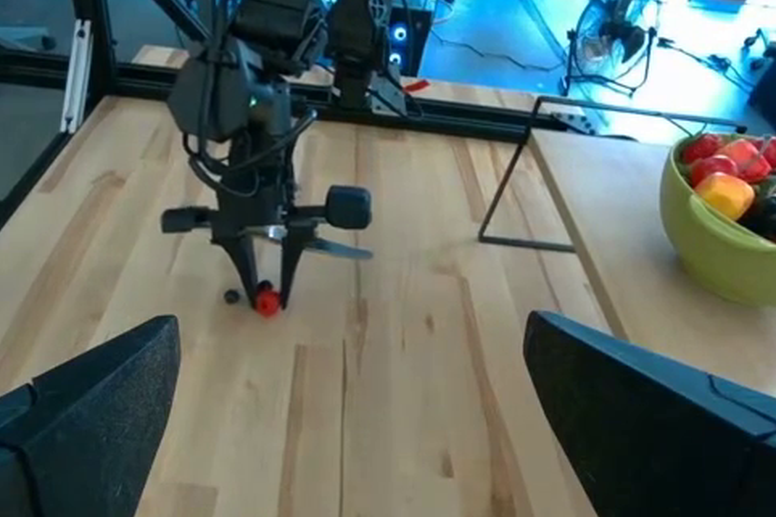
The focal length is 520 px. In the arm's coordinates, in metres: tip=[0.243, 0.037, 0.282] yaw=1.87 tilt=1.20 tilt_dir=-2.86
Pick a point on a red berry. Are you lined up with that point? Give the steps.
Red berry: pixel (702, 148)
Going straight down, the gripper lands: below the image
Offset right in the image ≈ 0.264 m
Offset up in the image ≈ 0.251 m
Image right, in the arm's axes = (cos(yaw), sin(yaw)) = (cos(1.87), sin(1.87)) = (-0.295, 0.956)
Image up, in the arm's axes = (-sin(yaw), cos(yaw)) = (-0.956, -0.295)
Move = offset right × image right + offset up × image up = 0.264 × (-0.295, 0.956) + 0.251 × (-0.956, -0.295) = (-0.318, 0.178) m
Target = tip + move = (0.243, 0.037) + (-0.318, 0.178) = (-0.075, 0.215) m
Distance to move = √((-0.318)² + 0.178²) = 0.364 m
Lined up (within 0.02 m)? 0.364 ≥ 0.02, so no
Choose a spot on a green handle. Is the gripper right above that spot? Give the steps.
Green handle: pixel (728, 231)
Going straight down, the gripper lands: below the image
Offset right in the image ≈ 0.230 m
Offset up in the image ≈ 0.161 m
Image right, in the arm's axes = (cos(yaw), sin(yaw)) = (cos(1.87), sin(1.87)) = (-0.295, 0.956)
Image up, in the arm's axes = (-sin(yaw), cos(yaw)) = (-0.956, -0.295)
Move = offset right × image right + offset up × image up = 0.230 × (-0.295, 0.956) + 0.161 × (-0.956, -0.295) = (-0.222, 0.172) m
Target = tip + move = (0.243, 0.037) + (-0.222, 0.172) = (0.021, 0.209) m
Distance to move = √((-0.222)² + 0.172²) = 0.281 m
Lined up (within 0.02 m)? 0.281 ≥ 0.02, so no
